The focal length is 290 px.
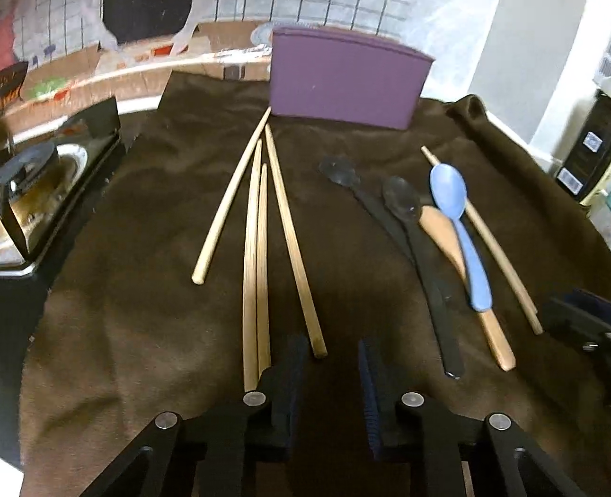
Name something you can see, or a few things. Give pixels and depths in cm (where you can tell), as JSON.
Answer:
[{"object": "wooden spoon", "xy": [453, 249], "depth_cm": 19.0}, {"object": "gas stove", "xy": [22, 193]}, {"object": "dark carton", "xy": [595, 145]}, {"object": "purple box", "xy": [345, 79], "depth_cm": 28.4}, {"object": "blue spoon", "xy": [458, 216], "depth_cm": 22.2}, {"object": "brown cloth", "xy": [140, 325], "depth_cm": 13.0}]

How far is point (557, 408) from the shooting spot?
10.9cm

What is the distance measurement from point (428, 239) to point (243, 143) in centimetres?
18.4

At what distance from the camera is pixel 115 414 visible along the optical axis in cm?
9.6

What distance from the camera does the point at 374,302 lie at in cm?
15.8

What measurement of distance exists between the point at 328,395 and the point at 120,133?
1.113ft

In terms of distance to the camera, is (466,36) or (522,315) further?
(466,36)

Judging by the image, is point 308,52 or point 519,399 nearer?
point 519,399

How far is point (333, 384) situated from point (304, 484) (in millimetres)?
50

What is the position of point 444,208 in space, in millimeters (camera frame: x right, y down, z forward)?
(117, -35, 227)

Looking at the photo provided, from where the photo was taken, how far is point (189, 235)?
0.582 feet

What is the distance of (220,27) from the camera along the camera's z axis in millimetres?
329

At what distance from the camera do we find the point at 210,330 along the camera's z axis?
0.136 m

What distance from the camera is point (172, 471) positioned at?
4.7 cm

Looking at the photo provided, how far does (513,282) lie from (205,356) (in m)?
0.212

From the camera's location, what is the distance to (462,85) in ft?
1.338

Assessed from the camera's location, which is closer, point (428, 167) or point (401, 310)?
point (401, 310)

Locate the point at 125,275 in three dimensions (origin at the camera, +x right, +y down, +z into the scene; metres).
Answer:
(-0.107, 0.014, 0.147)
